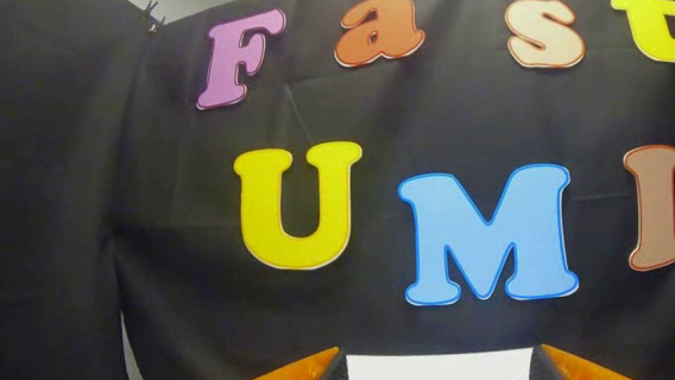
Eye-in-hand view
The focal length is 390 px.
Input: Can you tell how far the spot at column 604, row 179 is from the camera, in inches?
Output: The spot at column 604, row 179 sits about 24.9 in away.
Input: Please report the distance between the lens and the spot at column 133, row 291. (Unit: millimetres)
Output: Depth: 980 mm.
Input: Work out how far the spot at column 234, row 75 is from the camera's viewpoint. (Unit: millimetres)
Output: Somewhere near 1005 mm.
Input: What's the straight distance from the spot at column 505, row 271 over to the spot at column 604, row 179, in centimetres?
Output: That's roughly 29.1 cm.
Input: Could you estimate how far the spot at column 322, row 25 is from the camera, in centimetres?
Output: Its depth is about 95.9 cm.
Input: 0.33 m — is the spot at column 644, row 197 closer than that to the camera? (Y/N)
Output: N
